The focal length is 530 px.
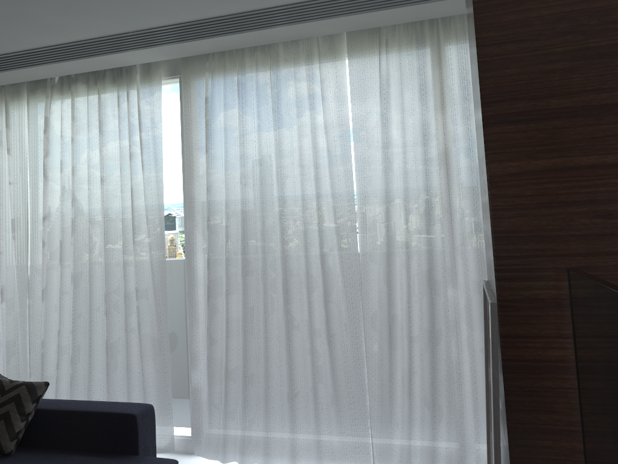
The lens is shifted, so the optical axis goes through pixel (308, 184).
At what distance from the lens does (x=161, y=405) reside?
136 inches

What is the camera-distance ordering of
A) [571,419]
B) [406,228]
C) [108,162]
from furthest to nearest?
[108,162] > [406,228] > [571,419]

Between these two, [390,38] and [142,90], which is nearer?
[390,38]

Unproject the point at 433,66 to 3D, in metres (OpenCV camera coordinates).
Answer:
(0.72, -0.68, 3.08)

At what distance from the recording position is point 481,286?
287 centimetres

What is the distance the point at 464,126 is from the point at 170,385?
2.43 metres

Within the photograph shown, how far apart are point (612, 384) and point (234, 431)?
2.84 meters

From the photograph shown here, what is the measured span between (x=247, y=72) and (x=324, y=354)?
70.5 inches

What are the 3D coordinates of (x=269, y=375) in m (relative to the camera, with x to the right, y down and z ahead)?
(-0.24, 1.14, 3.19)

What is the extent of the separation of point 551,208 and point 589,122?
223 millimetres

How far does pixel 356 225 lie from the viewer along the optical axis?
3340 millimetres

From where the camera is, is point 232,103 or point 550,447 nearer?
point 550,447

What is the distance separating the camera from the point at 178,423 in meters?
3.52

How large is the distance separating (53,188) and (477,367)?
3.02 meters

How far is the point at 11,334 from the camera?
12.5 feet

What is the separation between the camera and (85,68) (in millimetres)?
3565

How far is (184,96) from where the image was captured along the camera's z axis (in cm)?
349

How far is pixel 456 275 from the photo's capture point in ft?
9.63

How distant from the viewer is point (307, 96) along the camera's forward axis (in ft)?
10.7

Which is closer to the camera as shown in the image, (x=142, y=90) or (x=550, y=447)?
(x=550, y=447)

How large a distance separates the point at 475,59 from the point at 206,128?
2.23 meters

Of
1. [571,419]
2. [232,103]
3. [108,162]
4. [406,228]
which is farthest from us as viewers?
[108,162]

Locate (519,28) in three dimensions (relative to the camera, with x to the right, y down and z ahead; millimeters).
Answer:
(526, -389, 1333)
